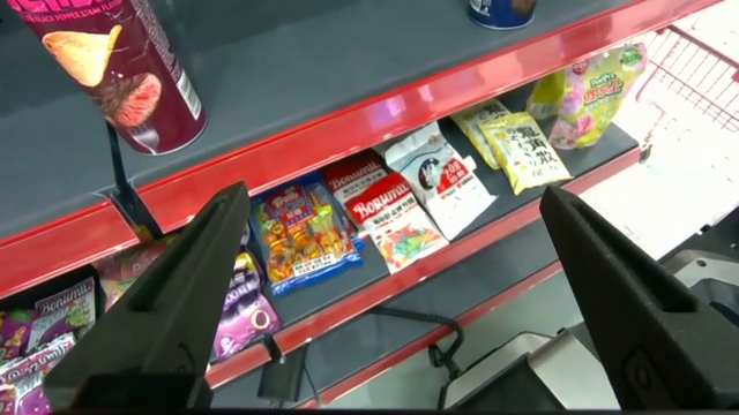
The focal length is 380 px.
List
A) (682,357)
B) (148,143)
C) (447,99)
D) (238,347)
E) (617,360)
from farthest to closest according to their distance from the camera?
(238,347), (447,99), (148,143), (617,360), (682,357)

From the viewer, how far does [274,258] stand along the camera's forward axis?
0.657 meters

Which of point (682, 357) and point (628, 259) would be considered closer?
point (682, 357)

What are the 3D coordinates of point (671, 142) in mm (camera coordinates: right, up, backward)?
(1009, 242, -1259)

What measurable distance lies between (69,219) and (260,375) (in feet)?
2.528

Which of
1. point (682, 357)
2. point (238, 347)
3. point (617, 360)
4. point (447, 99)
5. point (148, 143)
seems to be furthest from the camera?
point (238, 347)

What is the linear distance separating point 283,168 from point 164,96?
0.325 feet

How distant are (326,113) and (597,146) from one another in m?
0.746

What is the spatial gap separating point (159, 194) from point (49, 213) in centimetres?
7.3

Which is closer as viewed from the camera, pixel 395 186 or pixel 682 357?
pixel 682 357

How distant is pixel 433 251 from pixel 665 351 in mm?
621

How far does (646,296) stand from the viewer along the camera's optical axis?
8.4 centimetres

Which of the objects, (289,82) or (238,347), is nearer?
(289,82)

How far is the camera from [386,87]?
0.325m

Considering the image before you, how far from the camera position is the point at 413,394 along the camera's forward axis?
3.359ft

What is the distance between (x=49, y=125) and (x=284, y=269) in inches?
15.30

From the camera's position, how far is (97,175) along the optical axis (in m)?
0.285

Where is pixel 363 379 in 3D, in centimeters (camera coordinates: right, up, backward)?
(-1.8, -44.2, -100.8)

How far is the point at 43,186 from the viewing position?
0.925ft

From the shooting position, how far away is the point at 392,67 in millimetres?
338

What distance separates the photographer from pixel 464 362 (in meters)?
1.056

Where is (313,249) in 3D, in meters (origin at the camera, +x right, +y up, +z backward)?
(-0.099, -0.062, -0.664)

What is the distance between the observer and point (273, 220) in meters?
0.693
